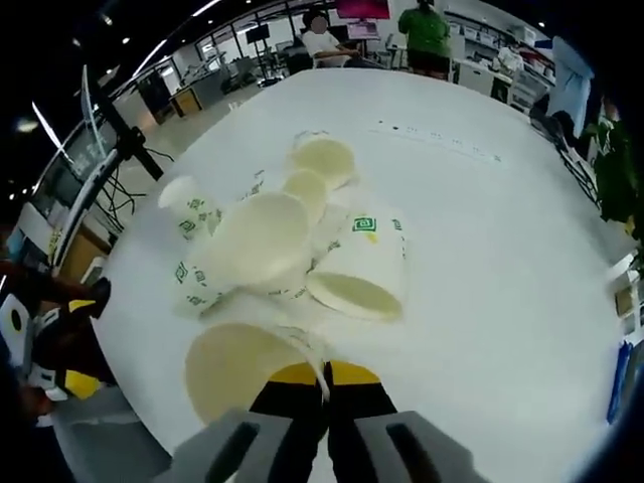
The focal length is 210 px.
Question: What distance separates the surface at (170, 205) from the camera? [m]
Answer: 0.18 m

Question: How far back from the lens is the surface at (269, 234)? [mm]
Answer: 136 mm

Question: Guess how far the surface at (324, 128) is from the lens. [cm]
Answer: 35 cm

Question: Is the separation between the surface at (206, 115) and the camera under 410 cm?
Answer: yes

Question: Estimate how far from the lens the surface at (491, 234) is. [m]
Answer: 0.20 m

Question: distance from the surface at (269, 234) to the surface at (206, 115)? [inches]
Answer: 156 in

